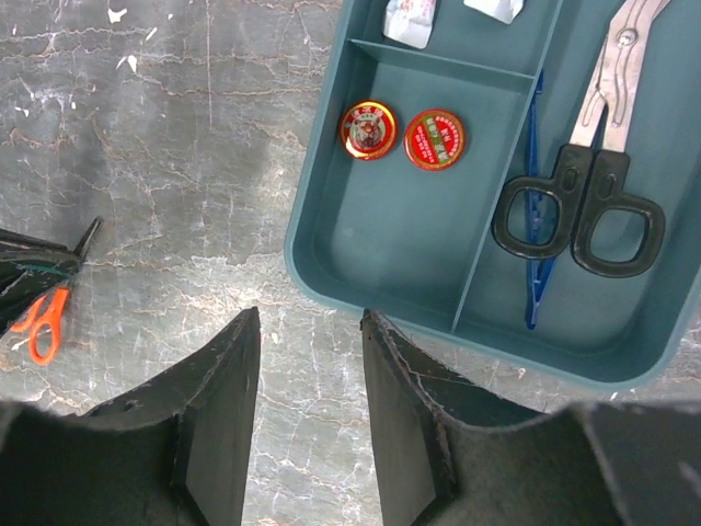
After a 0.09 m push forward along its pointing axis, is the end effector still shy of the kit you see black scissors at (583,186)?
Nope
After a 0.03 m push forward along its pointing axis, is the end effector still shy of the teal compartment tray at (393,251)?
Yep
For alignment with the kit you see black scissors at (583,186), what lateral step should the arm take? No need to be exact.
Approximately 11 cm right.
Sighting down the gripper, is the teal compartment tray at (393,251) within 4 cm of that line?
Nope
